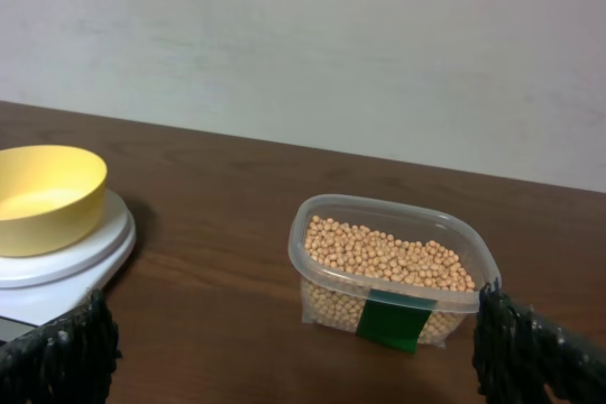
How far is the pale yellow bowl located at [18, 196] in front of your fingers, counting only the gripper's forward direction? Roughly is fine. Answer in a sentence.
The forward distance from the fingertips along the gripper's axis to the pale yellow bowl is 8 inches.
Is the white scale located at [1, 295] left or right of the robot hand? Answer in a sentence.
Relative to my fingers, the white scale is on my left.
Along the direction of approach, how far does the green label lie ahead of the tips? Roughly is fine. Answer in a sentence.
Moving straight along its axis, the tool tip reaches the level of the green label after 5 inches.
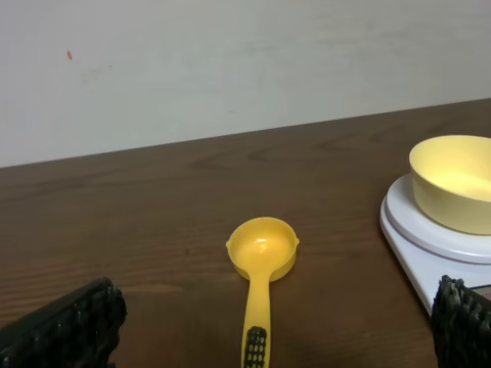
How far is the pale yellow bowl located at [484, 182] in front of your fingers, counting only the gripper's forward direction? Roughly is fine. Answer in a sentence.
The forward distance from the fingertips along the gripper's axis to the pale yellow bowl is 9 inches.
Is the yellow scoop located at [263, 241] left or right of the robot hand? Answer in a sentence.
Relative to my fingers, the yellow scoop located at [263, 241] is on my left.
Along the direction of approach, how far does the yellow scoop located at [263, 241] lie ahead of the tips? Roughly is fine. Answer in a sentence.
Moving straight along its axis, the tool tip reaches the level of the yellow scoop located at [263, 241] after 8 inches.
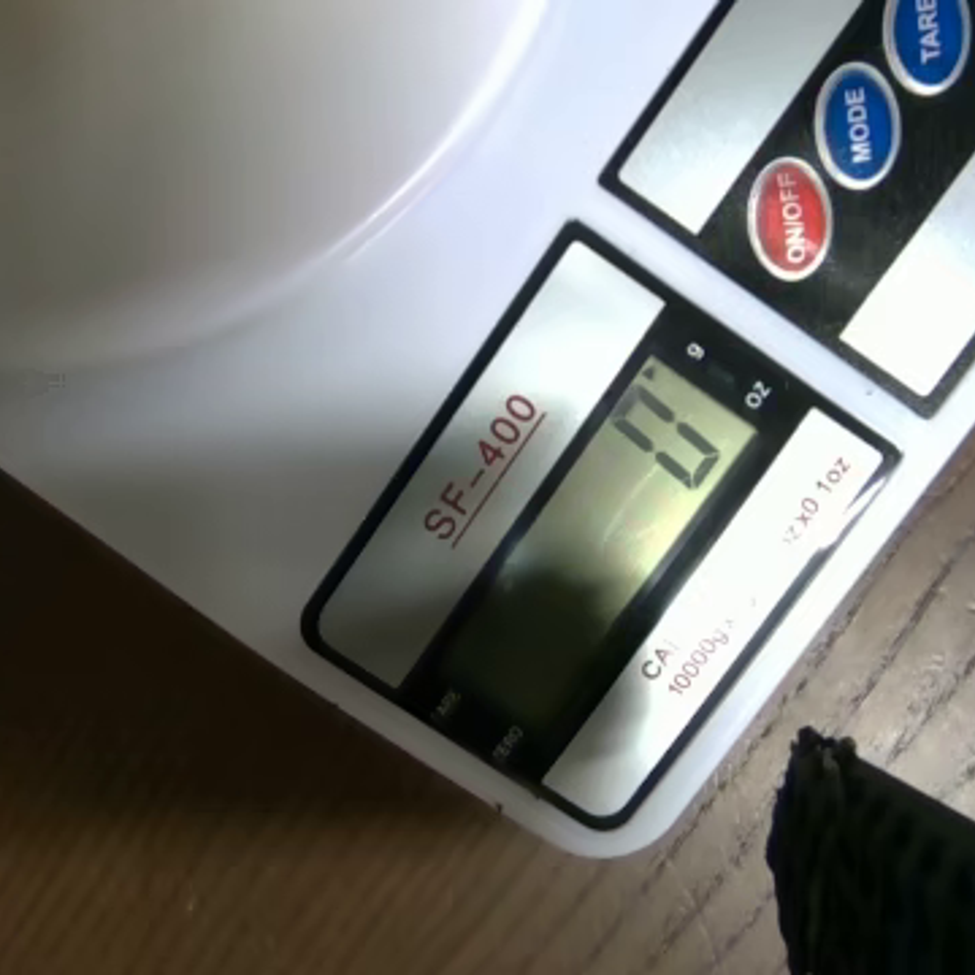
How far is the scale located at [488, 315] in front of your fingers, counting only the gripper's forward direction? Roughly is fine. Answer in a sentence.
The forward distance from the fingertips along the gripper's axis to the scale is 2 inches.
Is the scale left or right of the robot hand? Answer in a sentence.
Relative to my fingers, the scale is on my right.
